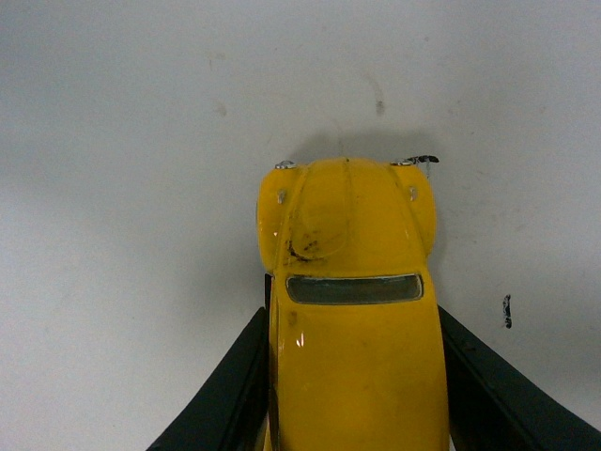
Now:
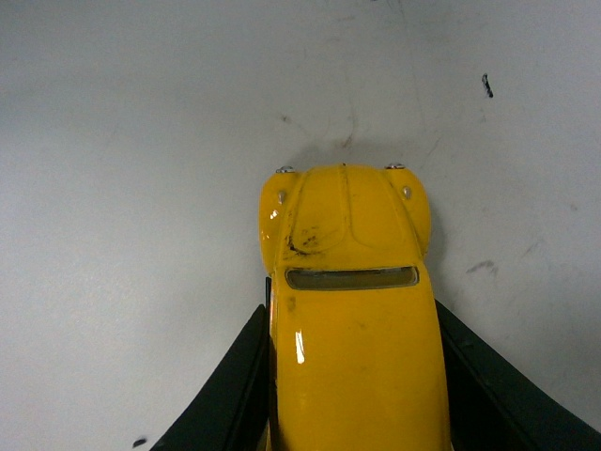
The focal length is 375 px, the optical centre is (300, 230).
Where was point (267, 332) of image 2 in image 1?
on the gripper
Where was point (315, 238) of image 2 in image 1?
moved
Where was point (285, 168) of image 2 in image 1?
moved
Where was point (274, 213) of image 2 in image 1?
moved
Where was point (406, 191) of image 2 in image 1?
moved
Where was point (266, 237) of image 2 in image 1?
moved
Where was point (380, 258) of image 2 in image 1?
moved
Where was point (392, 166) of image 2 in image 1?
moved
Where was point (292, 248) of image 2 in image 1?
moved
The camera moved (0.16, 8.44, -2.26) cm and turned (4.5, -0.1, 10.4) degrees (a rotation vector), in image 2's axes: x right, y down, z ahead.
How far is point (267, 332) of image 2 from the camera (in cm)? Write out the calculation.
In image 1: it moves with the camera, so can't triangulate
Depth by eye: about 8.5 cm
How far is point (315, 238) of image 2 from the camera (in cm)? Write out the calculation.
In image 1: it moved, so can't triangulate
Depth by eye: about 9.1 cm
